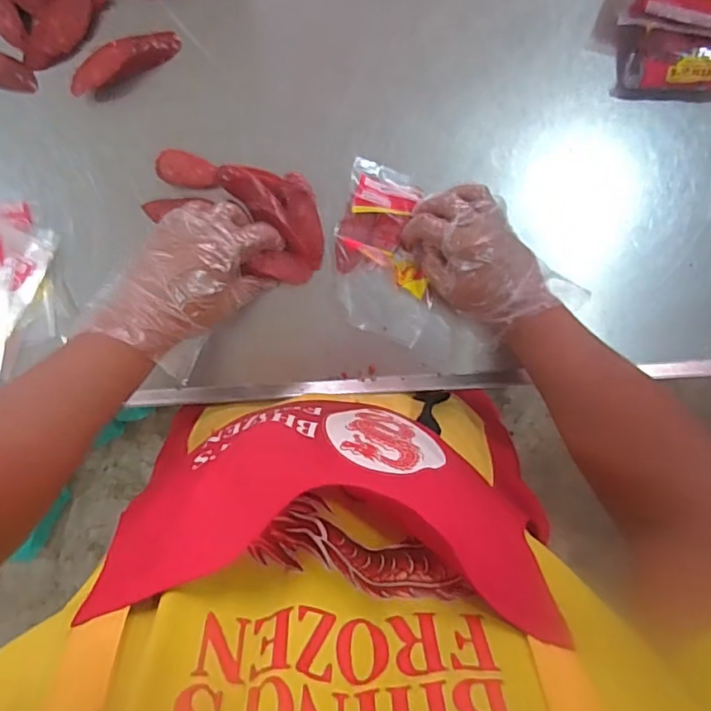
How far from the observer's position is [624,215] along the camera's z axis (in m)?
0.611

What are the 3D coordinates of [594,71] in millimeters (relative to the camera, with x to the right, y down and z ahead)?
(263, -314, 603)

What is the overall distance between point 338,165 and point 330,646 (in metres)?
0.492

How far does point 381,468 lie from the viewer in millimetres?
368

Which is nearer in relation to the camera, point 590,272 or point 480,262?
point 480,262

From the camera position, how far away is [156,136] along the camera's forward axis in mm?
631

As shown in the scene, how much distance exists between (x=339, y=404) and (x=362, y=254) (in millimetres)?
203

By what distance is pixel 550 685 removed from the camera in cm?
23.9

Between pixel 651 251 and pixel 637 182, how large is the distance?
7.7 cm

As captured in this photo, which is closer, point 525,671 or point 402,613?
point 525,671

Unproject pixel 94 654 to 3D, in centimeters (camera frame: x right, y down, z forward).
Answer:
(-10.6, 12.1, 23.7)

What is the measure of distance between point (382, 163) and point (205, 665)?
1.676 ft

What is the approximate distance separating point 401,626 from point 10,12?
0.716 metres

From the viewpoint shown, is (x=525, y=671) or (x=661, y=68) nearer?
(x=525, y=671)

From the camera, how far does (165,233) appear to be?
1.848ft

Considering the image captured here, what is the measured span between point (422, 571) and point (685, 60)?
57.3 cm

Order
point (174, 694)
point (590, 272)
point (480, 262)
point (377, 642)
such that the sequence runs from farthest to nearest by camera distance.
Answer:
point (590, 272), point (480, 262), point (377, 642), point (174, 694)

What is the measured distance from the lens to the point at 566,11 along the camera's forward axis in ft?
1.937

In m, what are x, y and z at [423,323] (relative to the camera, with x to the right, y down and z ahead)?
(0.076, -0.037, 0.628)

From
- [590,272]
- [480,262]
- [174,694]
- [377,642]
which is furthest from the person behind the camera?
[590,272]

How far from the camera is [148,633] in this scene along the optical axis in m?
0.245

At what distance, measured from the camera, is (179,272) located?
0.538 m

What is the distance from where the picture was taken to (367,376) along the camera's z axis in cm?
64.9
